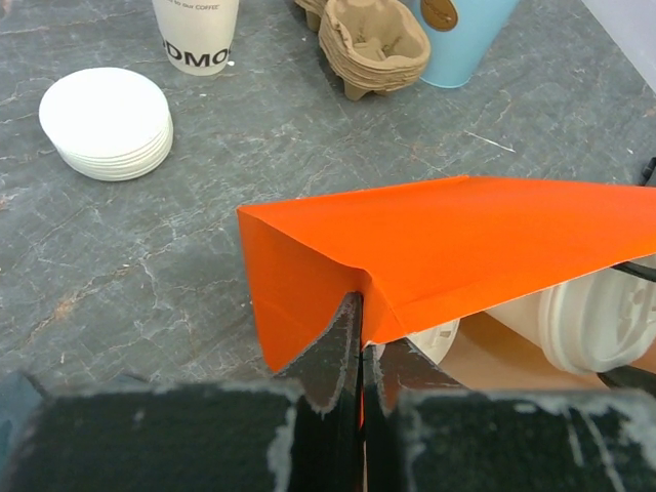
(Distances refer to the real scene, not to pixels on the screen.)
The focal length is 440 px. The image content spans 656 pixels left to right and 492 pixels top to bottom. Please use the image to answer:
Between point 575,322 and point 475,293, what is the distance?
0.117 m

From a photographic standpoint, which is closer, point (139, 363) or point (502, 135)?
point (139, 363)

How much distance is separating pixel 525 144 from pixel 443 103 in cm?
11.6

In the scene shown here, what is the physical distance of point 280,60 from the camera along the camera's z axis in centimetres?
50.0

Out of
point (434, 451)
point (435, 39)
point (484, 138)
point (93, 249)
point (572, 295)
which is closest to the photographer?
point (434, 451)

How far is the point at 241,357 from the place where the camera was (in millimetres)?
354

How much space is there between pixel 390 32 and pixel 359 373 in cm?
48.1

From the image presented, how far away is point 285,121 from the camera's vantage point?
1.527ft

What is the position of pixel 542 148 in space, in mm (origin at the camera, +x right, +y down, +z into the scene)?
(273, -125, 539)

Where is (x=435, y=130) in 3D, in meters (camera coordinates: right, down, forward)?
(0.126, -0.135, 0.509)

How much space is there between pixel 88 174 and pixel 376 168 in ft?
0.857

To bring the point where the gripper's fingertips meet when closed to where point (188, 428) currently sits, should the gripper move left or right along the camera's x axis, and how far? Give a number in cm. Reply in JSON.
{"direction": "left", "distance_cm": 2.2}

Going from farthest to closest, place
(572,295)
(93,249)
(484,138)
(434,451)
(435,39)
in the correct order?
(484,138) → (435,39) → (93,249) → (572,295) → (434,451)

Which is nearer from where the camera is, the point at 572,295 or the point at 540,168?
the point at 572,295

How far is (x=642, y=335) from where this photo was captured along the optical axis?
0.218 metres

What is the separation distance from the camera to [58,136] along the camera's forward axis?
0.355 m

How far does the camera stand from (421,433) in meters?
0.031

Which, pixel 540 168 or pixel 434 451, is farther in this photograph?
pixel 540 168

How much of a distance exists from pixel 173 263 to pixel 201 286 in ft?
0.097

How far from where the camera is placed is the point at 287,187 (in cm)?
43.1

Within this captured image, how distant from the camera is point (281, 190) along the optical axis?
42.8 cm

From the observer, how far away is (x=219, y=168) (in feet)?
1.390

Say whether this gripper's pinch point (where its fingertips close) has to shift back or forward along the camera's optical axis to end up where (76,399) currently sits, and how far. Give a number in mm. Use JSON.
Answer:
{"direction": "back", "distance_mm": 113}

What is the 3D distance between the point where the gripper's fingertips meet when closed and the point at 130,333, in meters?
0.257

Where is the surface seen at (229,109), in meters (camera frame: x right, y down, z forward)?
(-0.098, -0.138, 0.456)

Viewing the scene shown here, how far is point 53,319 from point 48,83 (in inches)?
8.84

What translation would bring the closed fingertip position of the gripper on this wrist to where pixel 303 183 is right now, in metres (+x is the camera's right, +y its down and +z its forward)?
(-0.035, -0.079, 0.288)
